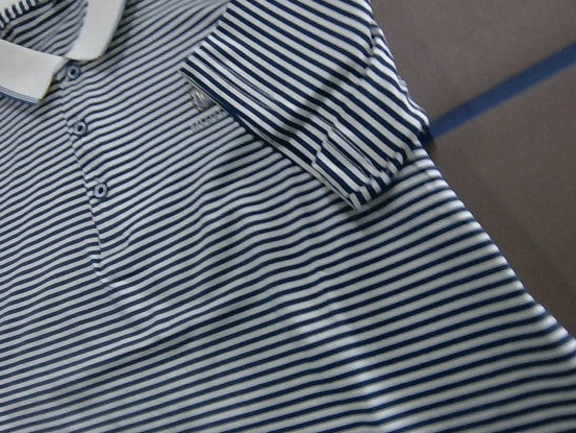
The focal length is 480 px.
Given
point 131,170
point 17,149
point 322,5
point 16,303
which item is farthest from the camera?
point 17,149

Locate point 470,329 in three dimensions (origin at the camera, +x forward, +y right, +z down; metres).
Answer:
(0.232, 0.088, 0.054)

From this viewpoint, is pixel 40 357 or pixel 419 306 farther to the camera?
pixel 40 357

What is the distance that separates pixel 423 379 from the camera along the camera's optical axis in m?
0.238

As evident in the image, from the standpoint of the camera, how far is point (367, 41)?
0.845ft

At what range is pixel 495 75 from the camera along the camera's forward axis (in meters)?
0.246

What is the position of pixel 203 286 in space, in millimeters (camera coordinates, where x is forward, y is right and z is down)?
(292, -51, 42)

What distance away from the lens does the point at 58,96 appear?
36.5 centimetres

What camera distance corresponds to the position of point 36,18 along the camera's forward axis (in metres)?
0.386

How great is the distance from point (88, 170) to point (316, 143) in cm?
17.2

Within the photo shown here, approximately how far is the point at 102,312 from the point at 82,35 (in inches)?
8.04

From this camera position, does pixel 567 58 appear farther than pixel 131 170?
No

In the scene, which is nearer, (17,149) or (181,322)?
(181,322)

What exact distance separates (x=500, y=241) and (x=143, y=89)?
24.8 cm

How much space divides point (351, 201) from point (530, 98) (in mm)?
102

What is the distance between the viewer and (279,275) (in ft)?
0.900

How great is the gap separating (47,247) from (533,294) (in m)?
0.314

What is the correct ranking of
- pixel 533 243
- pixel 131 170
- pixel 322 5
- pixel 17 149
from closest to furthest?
1. pixel 533 243
2. pixel 322 5
3. pixel 131 170
4. pixel 17 149

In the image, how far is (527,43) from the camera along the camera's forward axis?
242 mm

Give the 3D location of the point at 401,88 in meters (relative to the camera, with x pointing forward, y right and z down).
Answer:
(0.249, 0.059, -0.066)

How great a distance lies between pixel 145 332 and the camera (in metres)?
0.303

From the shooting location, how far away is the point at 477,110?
247 millimetres

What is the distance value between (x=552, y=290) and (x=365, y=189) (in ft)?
0.324
